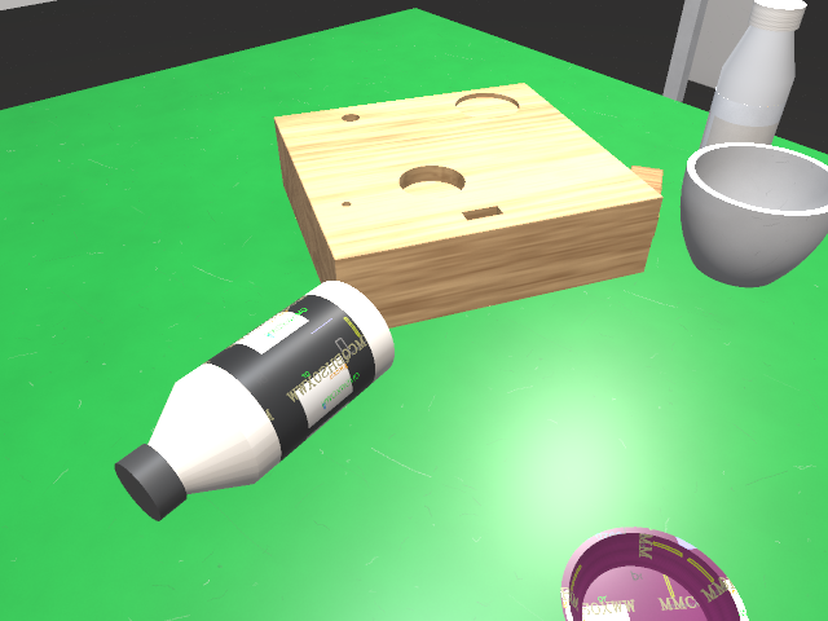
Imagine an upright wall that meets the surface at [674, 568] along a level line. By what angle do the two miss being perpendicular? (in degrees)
61
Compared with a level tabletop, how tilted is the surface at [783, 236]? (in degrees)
85
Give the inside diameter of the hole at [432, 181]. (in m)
0.042
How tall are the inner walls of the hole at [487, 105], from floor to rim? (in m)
0.004
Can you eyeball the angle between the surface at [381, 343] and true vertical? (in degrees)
20
